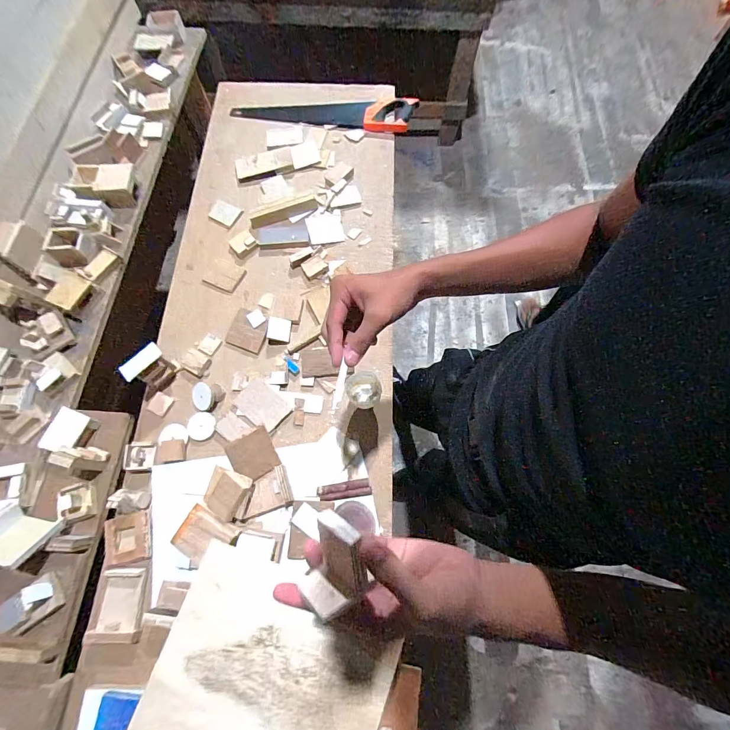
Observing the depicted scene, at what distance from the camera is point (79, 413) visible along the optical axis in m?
0.669

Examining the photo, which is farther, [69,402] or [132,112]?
[132,112]

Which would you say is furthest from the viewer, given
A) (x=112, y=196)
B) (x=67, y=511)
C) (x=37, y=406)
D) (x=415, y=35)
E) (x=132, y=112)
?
(x=415, y=35)

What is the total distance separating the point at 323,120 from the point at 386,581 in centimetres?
117.5

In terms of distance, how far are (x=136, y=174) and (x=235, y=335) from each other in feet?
1.695

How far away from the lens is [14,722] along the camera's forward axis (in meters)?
0.519

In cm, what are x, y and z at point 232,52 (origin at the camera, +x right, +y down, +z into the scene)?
(-57.2, -134.6, 150.1)

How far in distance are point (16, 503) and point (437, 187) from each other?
1980 mm

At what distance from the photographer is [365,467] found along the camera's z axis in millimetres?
670

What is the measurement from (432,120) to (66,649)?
2.334m

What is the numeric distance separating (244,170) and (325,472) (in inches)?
31.10

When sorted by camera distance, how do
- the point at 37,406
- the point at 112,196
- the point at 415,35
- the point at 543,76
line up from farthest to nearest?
1. the point at 543,76
2. the point at 415,35
3. the point at 112,196
4. the point at 37,406

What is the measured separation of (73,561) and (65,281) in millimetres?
564

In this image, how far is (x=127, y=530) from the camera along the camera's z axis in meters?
0.633

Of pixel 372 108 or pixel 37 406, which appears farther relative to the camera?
pixel 372 108

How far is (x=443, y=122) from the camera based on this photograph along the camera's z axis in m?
1.867

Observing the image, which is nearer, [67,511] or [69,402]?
[67,511]

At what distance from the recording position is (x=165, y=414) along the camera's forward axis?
0.712m

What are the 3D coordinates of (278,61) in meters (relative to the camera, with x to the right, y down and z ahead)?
(-0.390, -1.367, 1.569)

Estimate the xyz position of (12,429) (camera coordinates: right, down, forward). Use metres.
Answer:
(-0.671, 0.122, 0.663)

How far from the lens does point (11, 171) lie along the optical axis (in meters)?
0.750

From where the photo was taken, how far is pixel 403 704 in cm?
57.8

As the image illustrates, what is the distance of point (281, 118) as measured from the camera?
100.8cm
